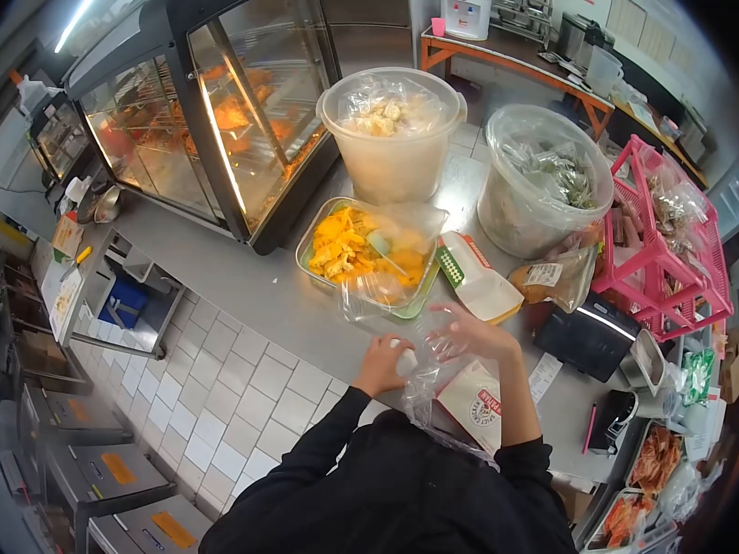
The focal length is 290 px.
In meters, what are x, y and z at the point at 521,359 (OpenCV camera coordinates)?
(0.226, 0.119, 0.365)

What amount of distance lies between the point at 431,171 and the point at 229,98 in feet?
1.522

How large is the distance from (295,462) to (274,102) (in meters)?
0.686

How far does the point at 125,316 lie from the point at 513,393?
1800 millimetres

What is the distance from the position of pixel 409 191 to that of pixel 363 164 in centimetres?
12.4

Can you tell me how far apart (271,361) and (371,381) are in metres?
1.043

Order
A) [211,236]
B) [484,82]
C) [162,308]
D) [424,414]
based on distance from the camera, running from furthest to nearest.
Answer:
[484,82] → [162,308] → [211,236] → [424,414]

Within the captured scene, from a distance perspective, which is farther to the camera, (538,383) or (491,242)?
(491,242)

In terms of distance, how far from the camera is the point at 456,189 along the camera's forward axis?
0.704 meters

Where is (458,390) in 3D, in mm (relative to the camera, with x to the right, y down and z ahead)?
(170, 210, 489)

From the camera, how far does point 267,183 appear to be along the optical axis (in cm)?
58.6

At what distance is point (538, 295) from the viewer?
49.6 centimetres

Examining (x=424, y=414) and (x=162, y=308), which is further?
(x=162, y=308)

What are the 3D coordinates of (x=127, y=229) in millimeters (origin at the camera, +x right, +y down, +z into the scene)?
(-965, -205, 828)

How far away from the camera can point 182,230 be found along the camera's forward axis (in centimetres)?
77.1

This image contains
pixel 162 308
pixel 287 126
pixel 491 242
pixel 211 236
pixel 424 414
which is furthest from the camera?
pixel 162 308

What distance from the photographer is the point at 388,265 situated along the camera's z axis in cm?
60.6

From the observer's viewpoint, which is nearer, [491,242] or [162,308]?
[491,242]

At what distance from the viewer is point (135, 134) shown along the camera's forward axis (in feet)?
1.966

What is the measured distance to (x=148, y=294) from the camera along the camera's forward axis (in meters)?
1.303

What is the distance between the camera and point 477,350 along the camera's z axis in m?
0.399

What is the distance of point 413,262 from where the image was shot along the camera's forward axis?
62.0 cm

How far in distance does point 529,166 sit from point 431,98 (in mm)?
259
